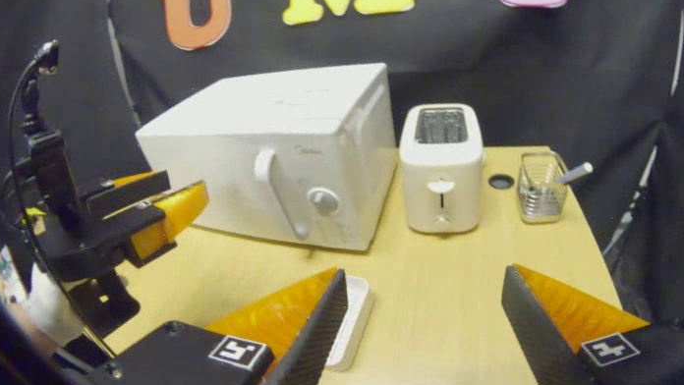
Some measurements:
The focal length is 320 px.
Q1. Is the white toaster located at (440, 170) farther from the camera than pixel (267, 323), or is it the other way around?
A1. The white toaster located at (440, 170) is the farther one.

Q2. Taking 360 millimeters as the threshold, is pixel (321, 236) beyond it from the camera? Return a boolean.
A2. true

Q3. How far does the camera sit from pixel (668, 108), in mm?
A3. About 458 millimeters from the camera.

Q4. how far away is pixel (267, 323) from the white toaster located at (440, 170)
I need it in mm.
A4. Best guess: 377 millimeters.

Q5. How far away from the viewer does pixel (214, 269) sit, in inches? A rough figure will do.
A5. I'd say 22 inches.

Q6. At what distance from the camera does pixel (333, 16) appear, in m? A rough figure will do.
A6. 0.71 meters or so.

